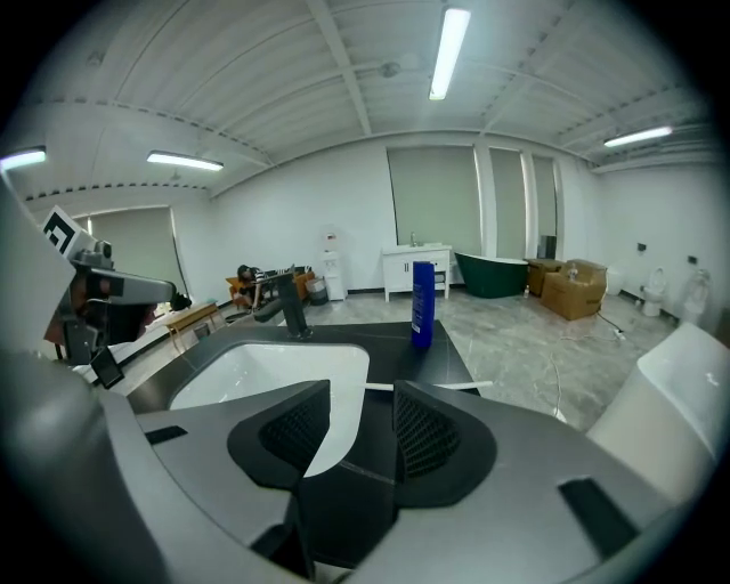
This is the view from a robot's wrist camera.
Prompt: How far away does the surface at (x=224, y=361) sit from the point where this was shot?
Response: Somewhere near 40.3 centimetres.

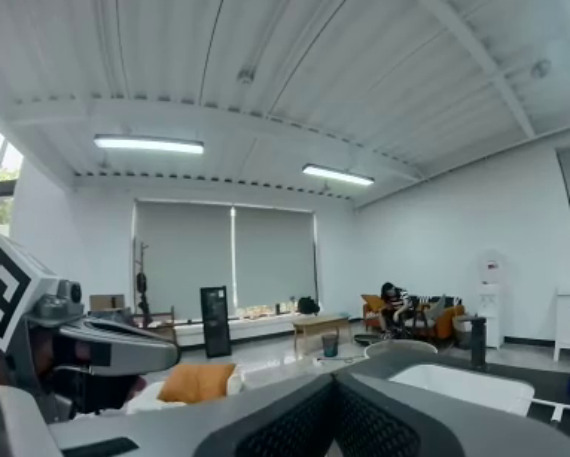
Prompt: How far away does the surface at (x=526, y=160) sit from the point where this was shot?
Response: Somewhere near 187.4 centimetres.

